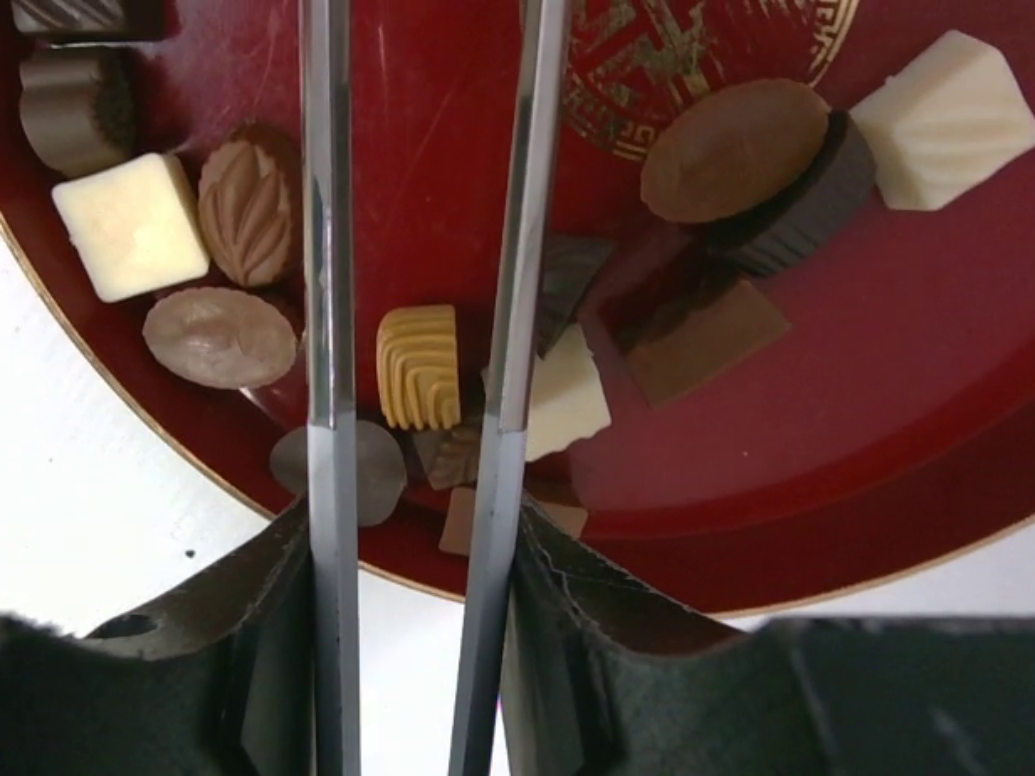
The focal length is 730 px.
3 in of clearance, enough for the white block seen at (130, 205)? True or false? True
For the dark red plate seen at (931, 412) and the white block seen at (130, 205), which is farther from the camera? The dark red plate
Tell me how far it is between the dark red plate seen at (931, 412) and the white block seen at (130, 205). 207 mm
